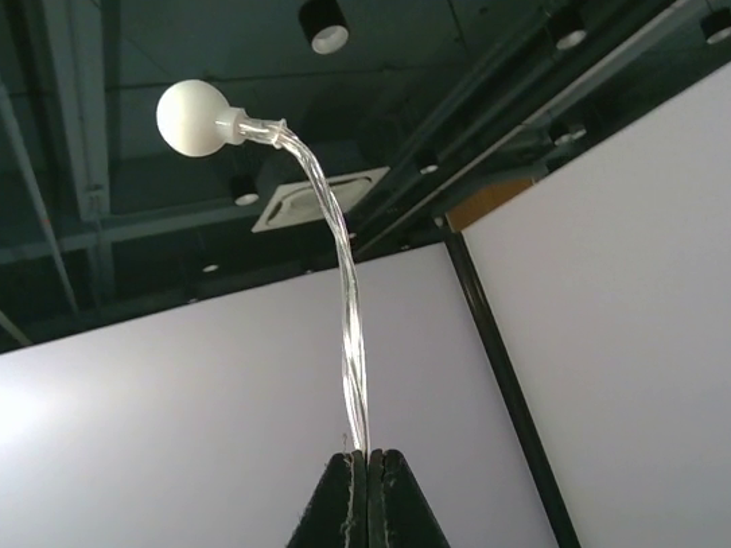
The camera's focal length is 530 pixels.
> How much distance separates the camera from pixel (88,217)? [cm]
Looks like 378.2 centimetres.
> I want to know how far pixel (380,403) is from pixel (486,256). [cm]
~35.2 centimetres
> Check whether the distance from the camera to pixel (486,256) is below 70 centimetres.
nope
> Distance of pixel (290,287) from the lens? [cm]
Looks like 93.7 centimetres.
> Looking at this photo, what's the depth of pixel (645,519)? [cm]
The camera is 85.1 centimetres from pixel (645,519).
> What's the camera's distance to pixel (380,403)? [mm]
Roughly 942 millimetres from the viewpoint.
